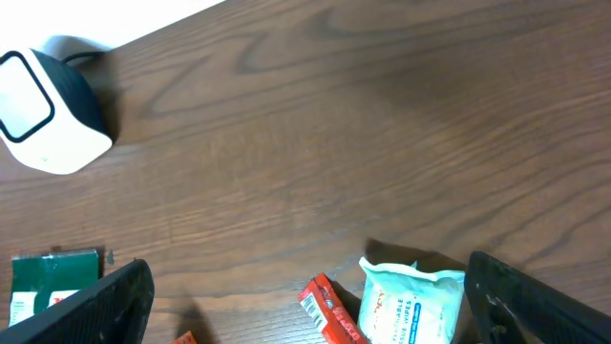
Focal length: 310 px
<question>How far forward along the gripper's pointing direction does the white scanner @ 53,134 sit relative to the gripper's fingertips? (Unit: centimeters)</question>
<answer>24.1 cm</answer>
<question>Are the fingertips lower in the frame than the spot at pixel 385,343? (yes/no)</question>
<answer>no</answer>
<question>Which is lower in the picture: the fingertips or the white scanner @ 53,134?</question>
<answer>the fingertips</answer>
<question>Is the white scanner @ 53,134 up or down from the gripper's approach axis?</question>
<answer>down</answer>
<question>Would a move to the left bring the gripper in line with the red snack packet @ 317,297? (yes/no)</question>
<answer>no</answer>
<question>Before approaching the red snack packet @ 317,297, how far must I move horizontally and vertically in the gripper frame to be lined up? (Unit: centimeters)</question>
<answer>right: 1.2 cm; down: 14.6 cm</answer>
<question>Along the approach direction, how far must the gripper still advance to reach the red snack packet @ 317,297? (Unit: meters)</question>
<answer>0.132 m</answer>
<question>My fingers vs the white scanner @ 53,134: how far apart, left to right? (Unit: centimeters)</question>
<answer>left: 26.8 cm</answer>
